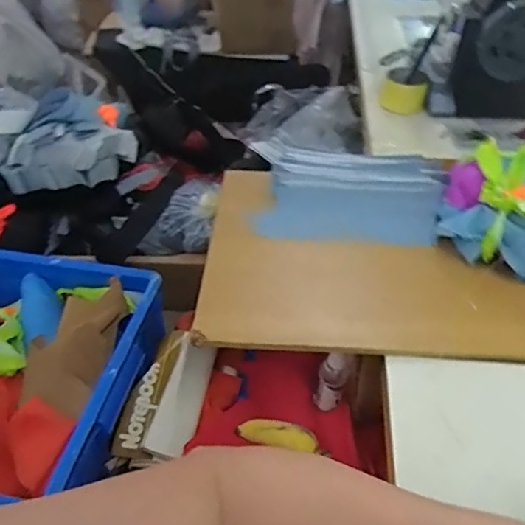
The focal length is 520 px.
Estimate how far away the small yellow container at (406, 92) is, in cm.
97.5
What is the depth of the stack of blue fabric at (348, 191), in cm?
78.6
